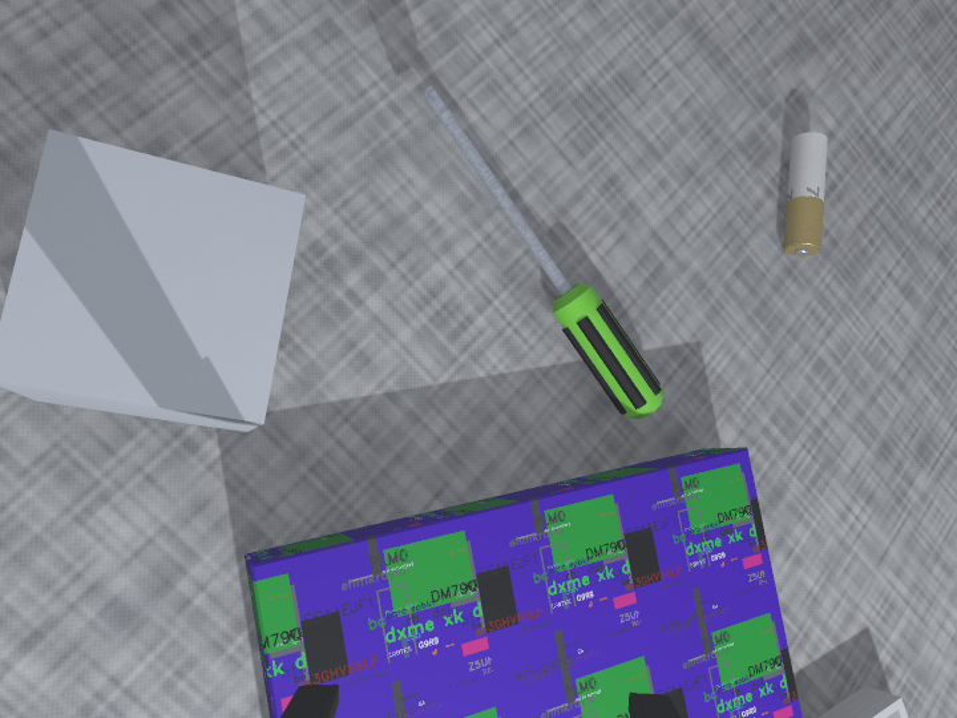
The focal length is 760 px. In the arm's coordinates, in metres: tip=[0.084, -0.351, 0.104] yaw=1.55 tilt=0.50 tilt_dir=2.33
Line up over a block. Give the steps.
Block: pixel (148, 287)
Going straight down, the gripper lands at: (403, 632)
Offset right in the image ≈ -0.072 m
Offset up in the image ≈ 0.087 m
Image right, in the arm's axes = (cos(yaw), sin(yaw)) = (cos(1.55), sin(1.55)) = (0.021, 1.000)
Image up, in the arm's axes = (-sin(yaw), cos(yaw)) = (-1.000, 0.021)
Move = offset right * image right + offset up * image up = -0.072 * (0.021, 1.000) + 0.087 * (-1.000, 0.021) = (-0.089, -0.070) m
Goal = tip + move = (0.084, -0.351) + (-0.089, -0.070) = (-0.005, -0.421) m
Distance to move = sqrt((-0.089)^2 + (-0.070)^2) = 0.113 m
Lined up already (within 0.02 m)? 0.113 >= 0.02, so no
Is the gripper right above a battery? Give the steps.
Battery: pixel (806, 194)
Going straight down, the gripper lands at: (403, 632)
Offset right in the image ≈ 0.169 m
Offset up in the image ≈ 0.162 m
Image right, in the arm's axes = (cos(yaw), sin(yaw)) = (cos(1.55), sin(1.55)) = (0.021, 1.000)
Image up, in the arm's axes = (-sin(yaw), cos(yaw)) = (-1.000, 0.021)
Move = offset right * image right + offset up * image up = 0.169 * (0.021, 1.000) + 0.162 * (-1.000, 0.021) = (-0.158, 0.172) m
Goal = tip + move = (0.084, -0.351) + (-0.158, 0.172) = (-0.074, -0.179) m
Distance to move = sqrt((-0.158)^2 + 0.172^2) = 0.234 m
Lined up (within 0.02 m)? 0.234 >= 0.02, so no
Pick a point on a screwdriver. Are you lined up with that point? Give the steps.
Screwdriver: pixel (573, 302)
Going straight down, the gripper lands at: (403, 632)
Offset right in the image ≈ 0.060 m
Offset up in the image ≈ 0.105 m
Image right, in the arm's axes = (cos(yaw), sin(yaw)) = (cos(1.55), sin(1.55)) = (0.021, 1.000)
Image up, in the arm's axes = (-sin(yaw), cos(yaw)) = (-1.000, 0.021)
Move = offset right * image right + offset up * image up = 0.060 * (0.021, 1.000) + 0.105 * (-1.000, 0.021) = (-0.104, 0.062) m
Goal = tip + move = (0.084, -0.351) + (-0.104, 0.062) = (-0.020, -0.289) m
Distance to move = sqrt((-0.104)^2 + 0.062^2) = 0.121 m
Lined up (within 0.02 m)? 0.121 >= 0.02, so no
